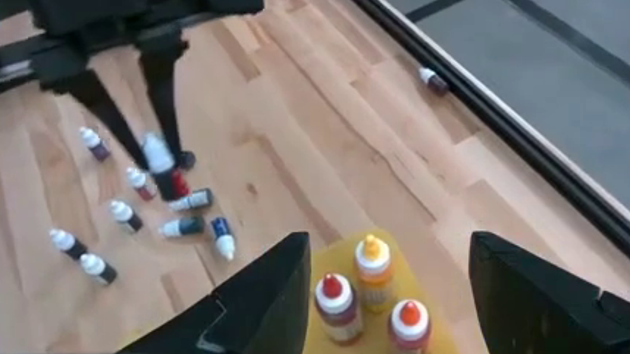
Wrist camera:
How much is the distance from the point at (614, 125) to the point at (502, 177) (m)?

1.328

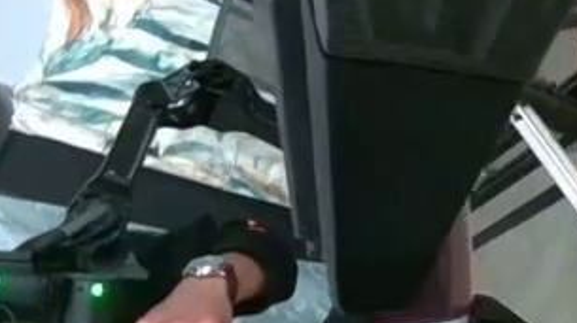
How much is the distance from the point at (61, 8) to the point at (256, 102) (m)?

2.448

